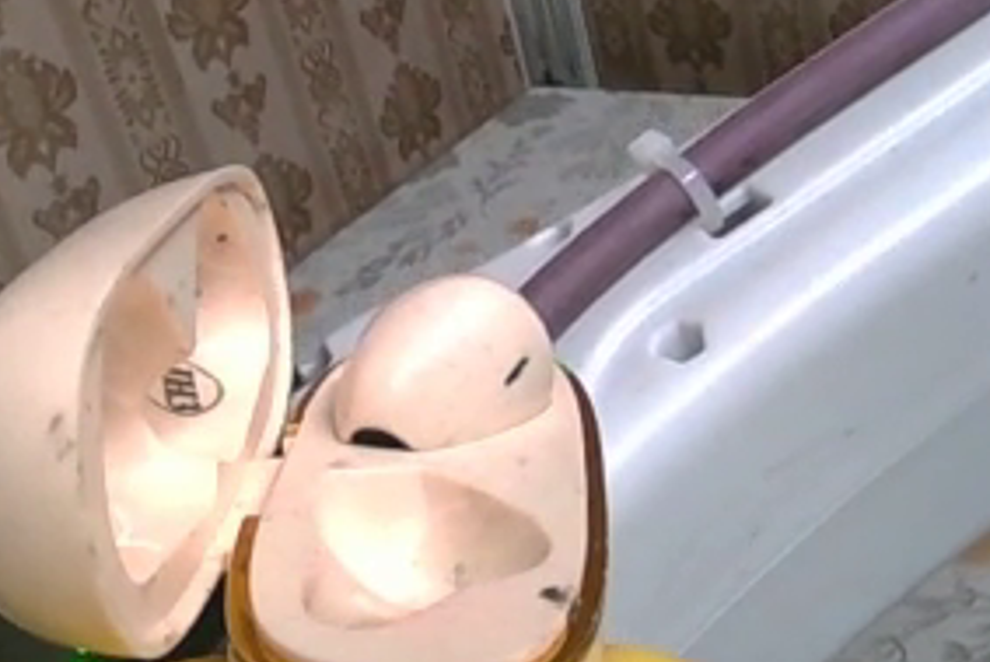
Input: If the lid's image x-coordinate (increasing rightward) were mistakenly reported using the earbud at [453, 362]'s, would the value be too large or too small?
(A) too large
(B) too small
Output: A
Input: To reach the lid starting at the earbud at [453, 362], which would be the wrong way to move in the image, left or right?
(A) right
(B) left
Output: A
